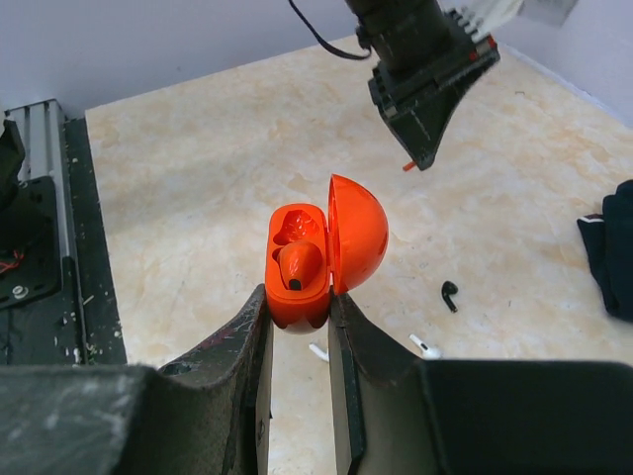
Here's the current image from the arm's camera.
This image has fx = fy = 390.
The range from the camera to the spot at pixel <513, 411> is 1.2 inches.
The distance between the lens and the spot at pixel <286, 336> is 14.7 inches.
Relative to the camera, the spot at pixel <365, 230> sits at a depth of 4.4 inches.
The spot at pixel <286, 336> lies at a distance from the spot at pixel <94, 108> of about 20.7 inches.
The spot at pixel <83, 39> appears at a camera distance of 23.9 inches.
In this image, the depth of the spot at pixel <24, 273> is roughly 16.4 inches.
